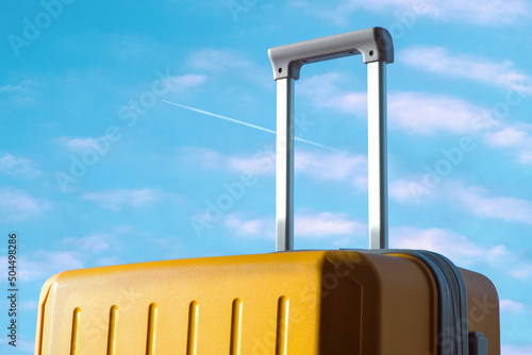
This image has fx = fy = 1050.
Let me know the depth of the silver metal tube @ column 378, row 157.
1) 0.7 meters 2) 1.5 meters
Answer: 2) 1.5 meters
Let me know the depth of the surface at column 335, row 289.
1) 1.9 meters 2) 5.0 meters 3) 3.1 meters 4) 1.2 meters
Answer: 4) 1.2 meters
Let me know the depth of the surface at column 140, row 283.
1) 1.4 meters 2) 3.0 meters
Answer: 1) 1.4 meters
Let me know the depth of the surface at column 76, row 276.
1) 2.9 meters 2) 0.8 meters 3) 1.5 meters 4) 5.7 meters
Answer: 3) 1.5 meters
